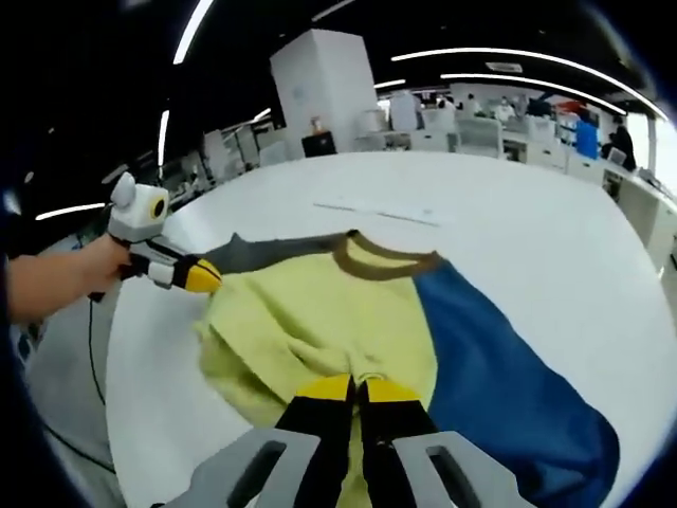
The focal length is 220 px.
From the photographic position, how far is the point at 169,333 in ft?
0.753

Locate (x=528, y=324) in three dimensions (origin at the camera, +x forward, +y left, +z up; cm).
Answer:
(14.5, -15.4, -4.5)

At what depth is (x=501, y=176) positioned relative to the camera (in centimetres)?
43.9

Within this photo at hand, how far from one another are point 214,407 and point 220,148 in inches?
233.06

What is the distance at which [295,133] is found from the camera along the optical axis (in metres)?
2.734

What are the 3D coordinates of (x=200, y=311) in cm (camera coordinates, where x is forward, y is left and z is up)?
(25.4, 20.4, -5.4)

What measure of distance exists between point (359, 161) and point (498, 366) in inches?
32.56

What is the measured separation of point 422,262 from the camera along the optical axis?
9.13 inches

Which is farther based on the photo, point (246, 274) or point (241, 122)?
point (241, 122)

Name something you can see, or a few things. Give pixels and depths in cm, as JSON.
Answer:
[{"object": "sweater", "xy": [317, 318], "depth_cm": 19.1}, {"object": "white pillar", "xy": [317, 95], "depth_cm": 217.0}]

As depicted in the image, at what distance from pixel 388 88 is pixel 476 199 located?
19.577ft

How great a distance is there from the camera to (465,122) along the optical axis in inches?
57.40

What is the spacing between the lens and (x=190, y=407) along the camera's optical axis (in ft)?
0.458

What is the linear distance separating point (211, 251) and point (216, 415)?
373 mm

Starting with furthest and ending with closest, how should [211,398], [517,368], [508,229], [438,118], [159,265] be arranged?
[438,118]
[508,229]
[159,265]
[211,398]
[517,368]

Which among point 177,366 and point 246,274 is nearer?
point 177,366

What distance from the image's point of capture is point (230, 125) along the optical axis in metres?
4.004

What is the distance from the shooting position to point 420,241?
0.275 m
